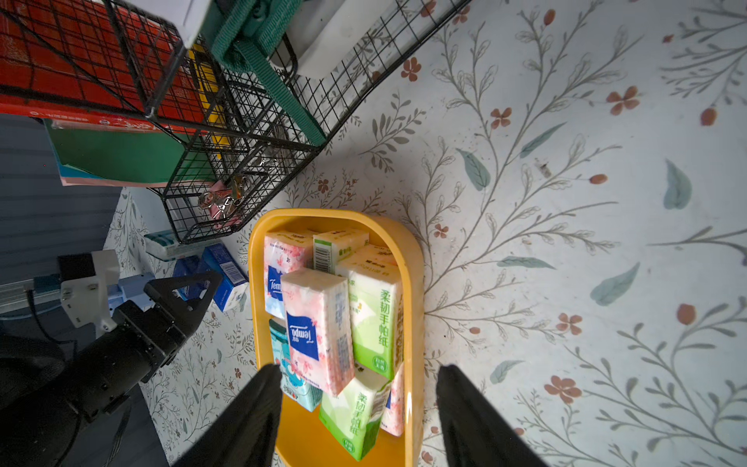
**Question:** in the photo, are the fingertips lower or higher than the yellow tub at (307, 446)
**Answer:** In the photo, the fingertips appear higher than the yellow tub at (307, 446).

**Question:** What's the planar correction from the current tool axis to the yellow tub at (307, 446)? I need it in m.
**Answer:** Move the gripper 0.058m left and 0.225m down.

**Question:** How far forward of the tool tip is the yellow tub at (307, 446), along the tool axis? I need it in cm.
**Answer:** Roughly 8.7cm.

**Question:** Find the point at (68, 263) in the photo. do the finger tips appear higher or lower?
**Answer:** The finger tips are lower in the photo.

